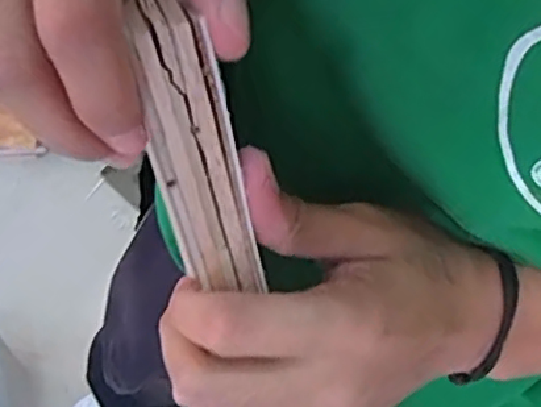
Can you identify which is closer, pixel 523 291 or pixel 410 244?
pixel 410 244

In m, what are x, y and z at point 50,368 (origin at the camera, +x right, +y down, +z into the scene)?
(-0.397, 0.297, 1.284)

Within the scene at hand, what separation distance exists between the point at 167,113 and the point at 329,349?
82mm

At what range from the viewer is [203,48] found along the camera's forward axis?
18.0 cm

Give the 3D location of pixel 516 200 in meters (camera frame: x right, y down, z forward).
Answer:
(0.073, 0.000, 0.222)

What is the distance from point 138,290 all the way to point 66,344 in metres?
0.72

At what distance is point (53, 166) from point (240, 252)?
4.458 feet

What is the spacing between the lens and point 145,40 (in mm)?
175

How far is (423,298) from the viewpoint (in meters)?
0.24

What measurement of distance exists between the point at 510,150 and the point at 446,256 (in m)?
0.05

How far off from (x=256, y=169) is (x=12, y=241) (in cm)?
131.1

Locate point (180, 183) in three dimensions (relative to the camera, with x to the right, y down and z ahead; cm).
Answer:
(-2.4, -0.5, 19.7)

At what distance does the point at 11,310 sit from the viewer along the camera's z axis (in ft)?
4.36

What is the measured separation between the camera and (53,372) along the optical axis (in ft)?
4.20

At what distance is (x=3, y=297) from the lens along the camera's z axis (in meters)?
1.34

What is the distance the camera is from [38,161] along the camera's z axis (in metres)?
1.50

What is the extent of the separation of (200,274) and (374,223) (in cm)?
6.0

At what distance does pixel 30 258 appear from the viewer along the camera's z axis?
1.39 m

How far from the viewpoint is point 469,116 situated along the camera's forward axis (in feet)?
0.71

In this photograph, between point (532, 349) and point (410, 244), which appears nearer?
point (410, 244)
